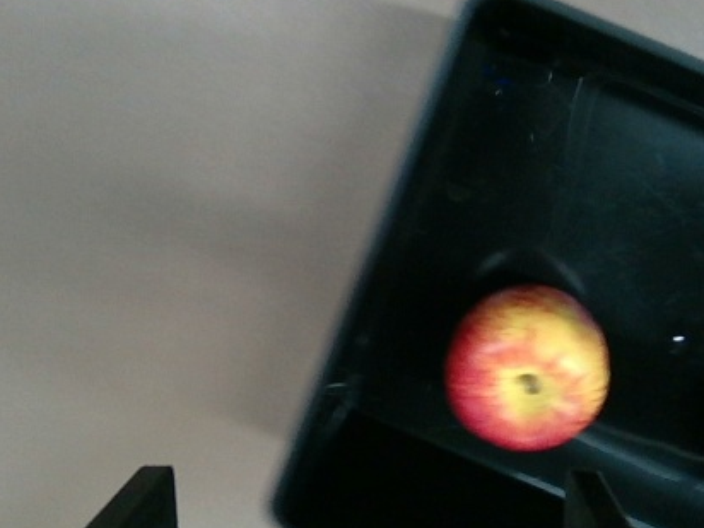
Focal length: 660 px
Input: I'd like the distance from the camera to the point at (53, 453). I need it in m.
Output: 0.445 meters
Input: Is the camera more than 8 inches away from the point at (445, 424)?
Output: yes
